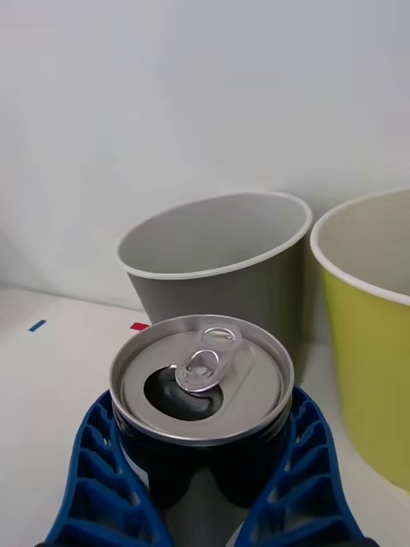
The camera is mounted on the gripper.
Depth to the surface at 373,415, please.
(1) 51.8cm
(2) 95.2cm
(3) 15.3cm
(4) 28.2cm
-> 4
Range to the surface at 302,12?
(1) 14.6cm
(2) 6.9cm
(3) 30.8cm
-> 3
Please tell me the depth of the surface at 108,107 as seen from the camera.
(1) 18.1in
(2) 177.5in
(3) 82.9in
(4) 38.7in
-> 1
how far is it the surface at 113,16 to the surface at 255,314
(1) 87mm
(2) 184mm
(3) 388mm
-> 3
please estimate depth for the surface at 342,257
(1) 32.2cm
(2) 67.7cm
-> 1
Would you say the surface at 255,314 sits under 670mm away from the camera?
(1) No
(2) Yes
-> 2
